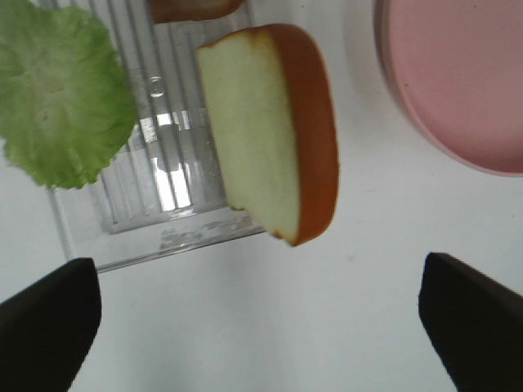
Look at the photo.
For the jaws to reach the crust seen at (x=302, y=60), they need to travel 0.7 inches to the right, 2.3 inches up and 2.5 inches forward.
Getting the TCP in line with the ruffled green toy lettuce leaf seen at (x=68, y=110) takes 4.6 inches to the left and 0.9 inches up.
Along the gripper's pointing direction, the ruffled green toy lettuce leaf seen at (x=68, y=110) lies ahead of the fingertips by 5.9 inches.
